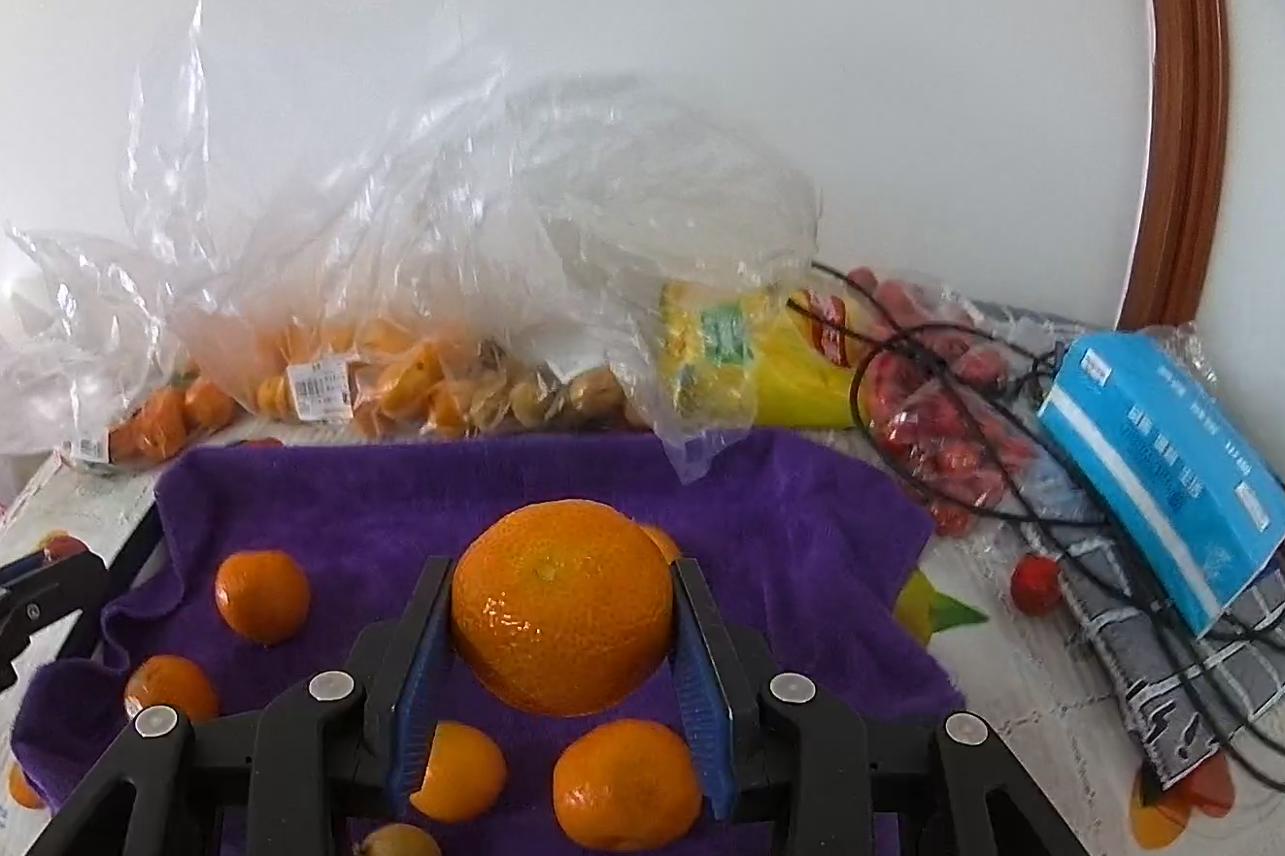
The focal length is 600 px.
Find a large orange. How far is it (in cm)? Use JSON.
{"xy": [561, 604], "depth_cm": 9.8}
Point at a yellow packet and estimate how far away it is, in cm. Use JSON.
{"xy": [746, 345], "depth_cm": 30.4}
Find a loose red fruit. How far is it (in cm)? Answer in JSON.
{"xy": [1034, 584], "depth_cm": 19.0}
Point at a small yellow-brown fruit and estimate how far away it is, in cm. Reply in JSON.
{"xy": [401, 851], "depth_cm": 14.0}
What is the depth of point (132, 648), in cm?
21.7
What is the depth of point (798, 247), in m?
0.20
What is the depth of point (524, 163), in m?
0.23
